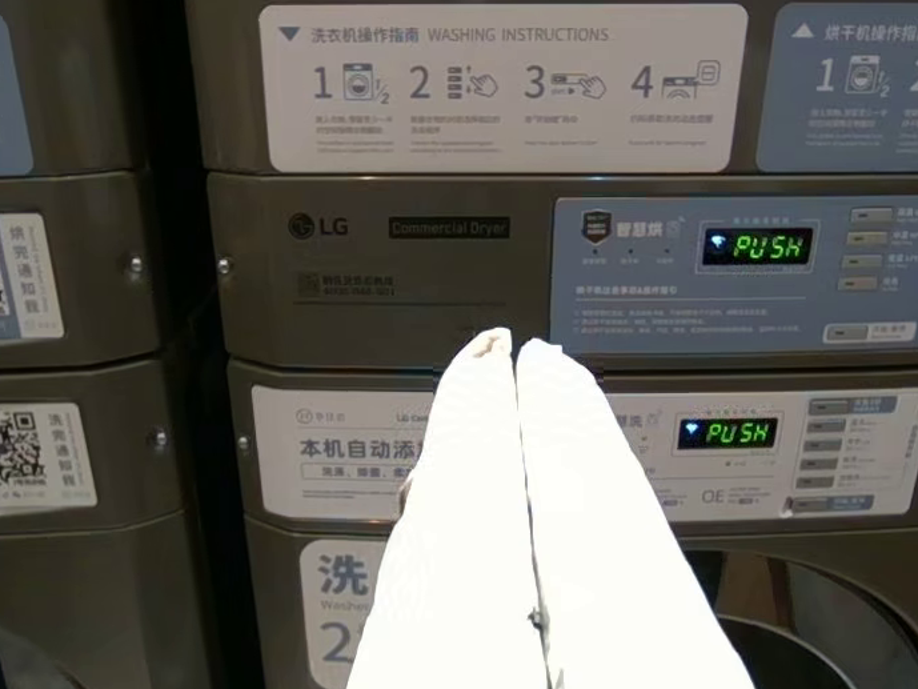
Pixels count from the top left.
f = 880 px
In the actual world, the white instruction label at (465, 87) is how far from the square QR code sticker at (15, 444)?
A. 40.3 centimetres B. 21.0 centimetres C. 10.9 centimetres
A
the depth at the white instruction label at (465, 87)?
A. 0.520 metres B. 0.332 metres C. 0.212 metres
A
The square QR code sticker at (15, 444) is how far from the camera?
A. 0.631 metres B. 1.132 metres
A
